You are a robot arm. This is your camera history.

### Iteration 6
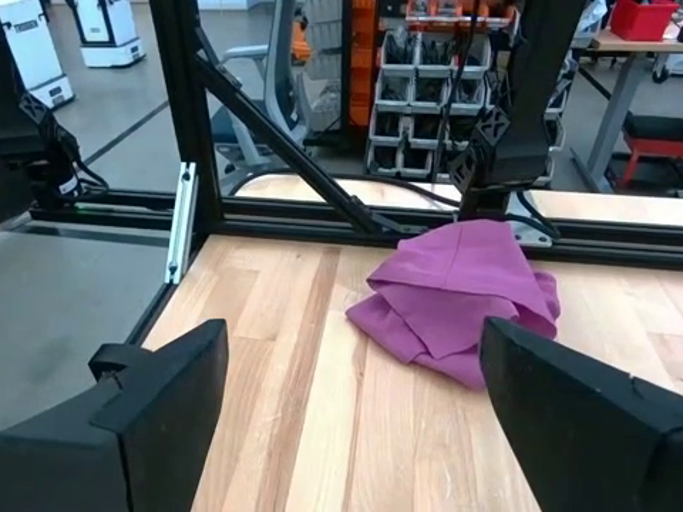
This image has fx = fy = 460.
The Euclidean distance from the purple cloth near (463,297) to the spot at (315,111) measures 87 inches.

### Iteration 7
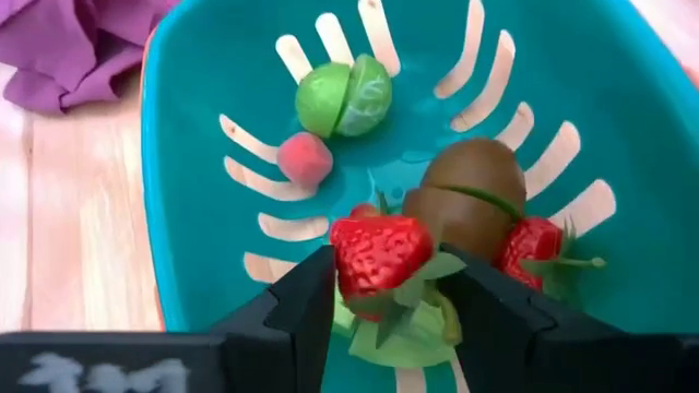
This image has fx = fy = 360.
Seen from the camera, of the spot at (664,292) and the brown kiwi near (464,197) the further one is the brown kiwi near (464,197).
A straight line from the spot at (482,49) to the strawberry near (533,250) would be 4 inches long.
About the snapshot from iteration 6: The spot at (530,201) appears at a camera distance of 26 inches.
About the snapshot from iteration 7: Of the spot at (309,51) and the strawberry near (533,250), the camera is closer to the strawberry near (533,250).
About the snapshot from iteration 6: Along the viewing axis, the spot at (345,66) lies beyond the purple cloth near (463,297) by 80 inches.
